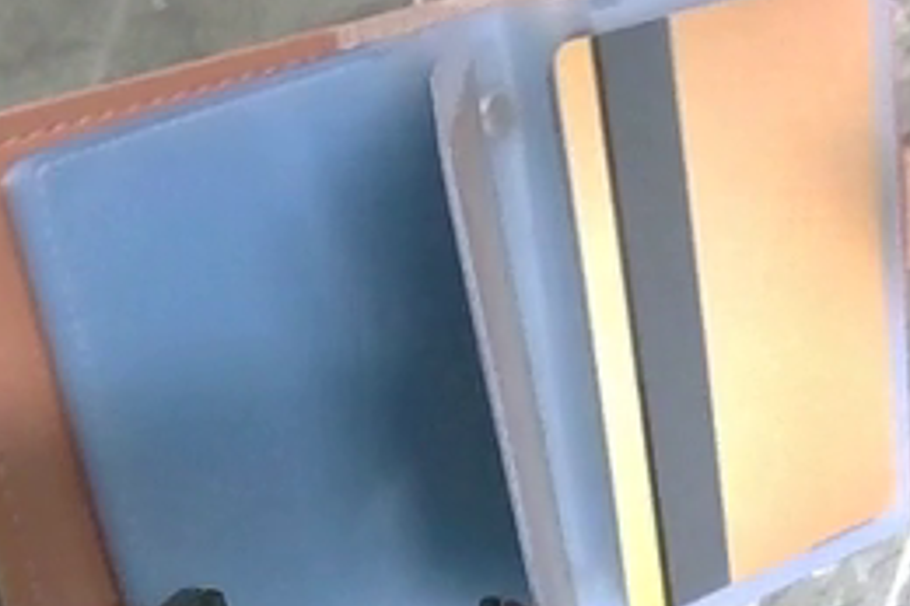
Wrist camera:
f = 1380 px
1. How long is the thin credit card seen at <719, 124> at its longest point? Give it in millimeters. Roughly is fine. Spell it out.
Eighty-six millimetres
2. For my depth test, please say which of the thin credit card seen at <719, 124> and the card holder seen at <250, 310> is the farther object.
The thin credit card
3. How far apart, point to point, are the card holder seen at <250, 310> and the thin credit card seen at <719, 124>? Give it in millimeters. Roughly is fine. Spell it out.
Seventy-three millimetres
